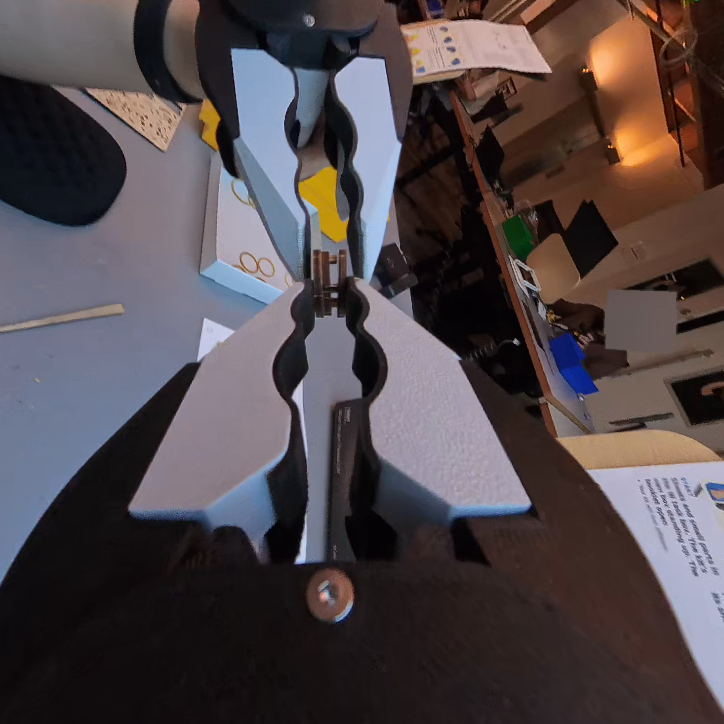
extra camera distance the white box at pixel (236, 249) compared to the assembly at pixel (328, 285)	32.1 cm
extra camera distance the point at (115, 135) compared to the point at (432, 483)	29.6 cm
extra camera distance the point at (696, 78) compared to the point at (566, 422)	304.3 cm
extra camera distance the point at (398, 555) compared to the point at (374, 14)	23.0 cm
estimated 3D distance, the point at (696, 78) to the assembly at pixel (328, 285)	725.1 cm
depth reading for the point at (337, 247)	66.2 cm
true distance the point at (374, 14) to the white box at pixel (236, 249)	34.1 cm
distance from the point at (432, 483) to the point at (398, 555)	35.4 cm
